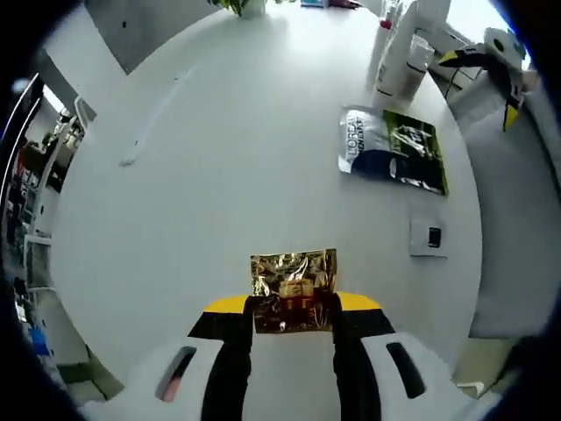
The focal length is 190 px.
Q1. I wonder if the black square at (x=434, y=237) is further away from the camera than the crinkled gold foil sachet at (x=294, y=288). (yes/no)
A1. yes

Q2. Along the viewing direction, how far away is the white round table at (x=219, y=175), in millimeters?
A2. Around 207 millimeters.

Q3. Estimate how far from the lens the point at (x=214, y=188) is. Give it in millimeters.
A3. Around 202 millimeters.

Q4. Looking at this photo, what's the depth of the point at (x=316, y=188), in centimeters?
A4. Around 19.0 centimeters.

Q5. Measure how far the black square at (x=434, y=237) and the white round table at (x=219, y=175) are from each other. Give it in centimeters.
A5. Around 26.2 centimeters.

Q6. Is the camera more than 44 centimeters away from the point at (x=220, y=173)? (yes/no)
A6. no

